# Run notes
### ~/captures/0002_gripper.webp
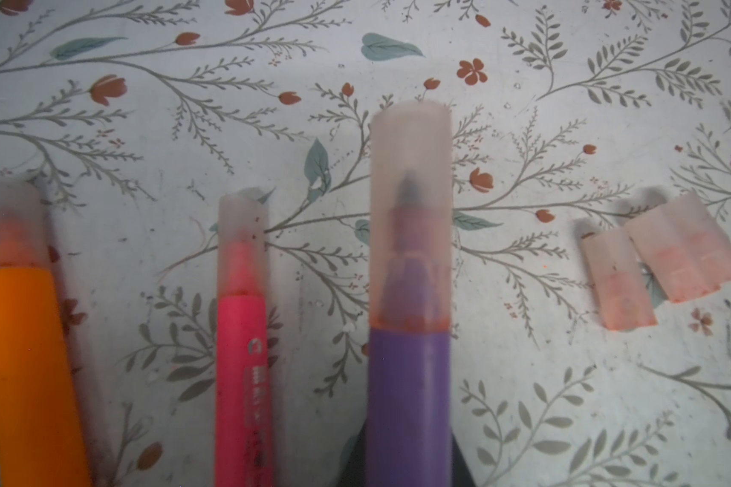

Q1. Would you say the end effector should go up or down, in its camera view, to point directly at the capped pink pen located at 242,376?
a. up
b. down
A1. a

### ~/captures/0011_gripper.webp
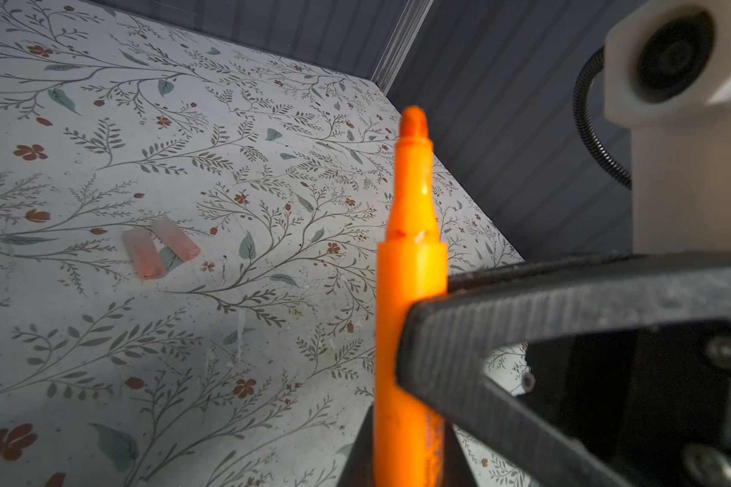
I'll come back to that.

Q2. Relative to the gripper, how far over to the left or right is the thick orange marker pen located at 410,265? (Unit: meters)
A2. Right 0.002 m.

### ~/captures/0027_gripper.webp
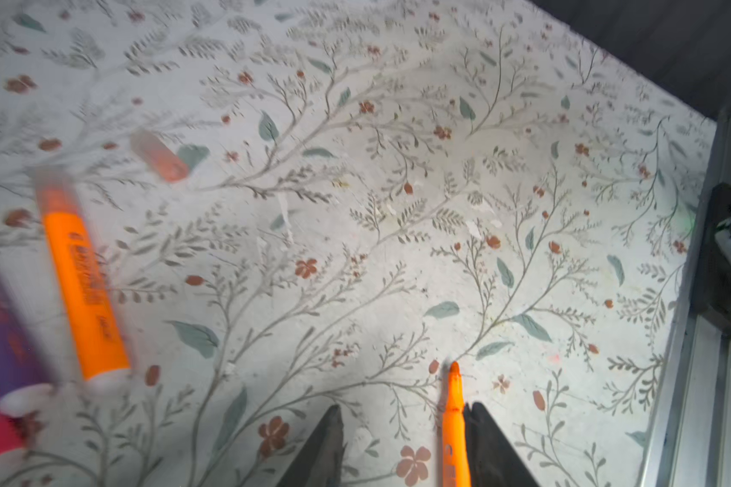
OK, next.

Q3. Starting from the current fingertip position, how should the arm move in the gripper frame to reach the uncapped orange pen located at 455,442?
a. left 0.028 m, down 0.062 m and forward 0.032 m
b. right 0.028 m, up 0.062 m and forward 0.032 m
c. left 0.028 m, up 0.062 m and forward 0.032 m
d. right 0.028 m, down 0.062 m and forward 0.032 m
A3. d

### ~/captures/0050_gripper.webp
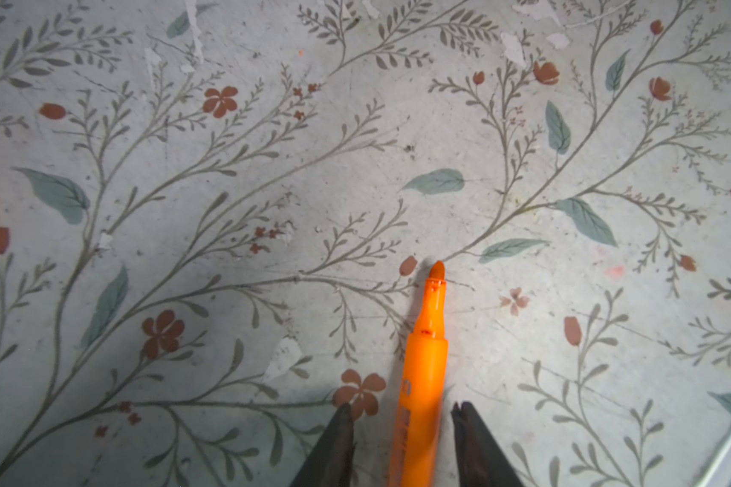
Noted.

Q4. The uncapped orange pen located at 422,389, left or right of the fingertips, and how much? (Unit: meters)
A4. Right 0.007 m.

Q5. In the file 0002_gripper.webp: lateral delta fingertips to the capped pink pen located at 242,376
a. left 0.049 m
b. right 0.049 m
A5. a

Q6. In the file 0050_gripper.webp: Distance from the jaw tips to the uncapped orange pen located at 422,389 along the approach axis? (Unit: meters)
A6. 0.006 m.

